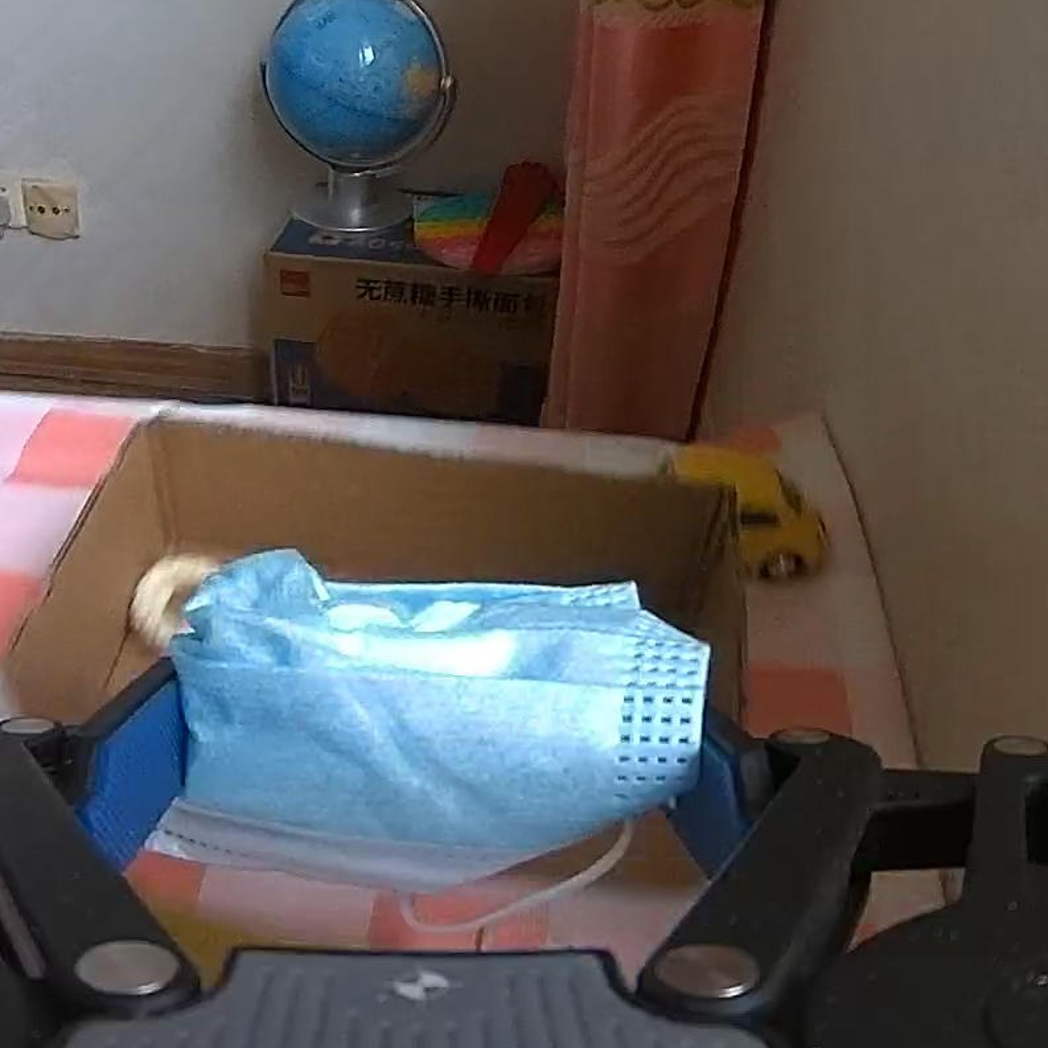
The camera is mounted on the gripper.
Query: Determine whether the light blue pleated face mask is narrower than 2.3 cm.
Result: no
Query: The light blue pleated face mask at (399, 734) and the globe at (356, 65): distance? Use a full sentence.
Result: From the light blue pleated face mask at (399, 734) to the globe at (356, 65) it is 95.4 cm.
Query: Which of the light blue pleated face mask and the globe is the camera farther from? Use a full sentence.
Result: Of the light blue pleated face mask and the globe, the one with the larger depth is the globe.
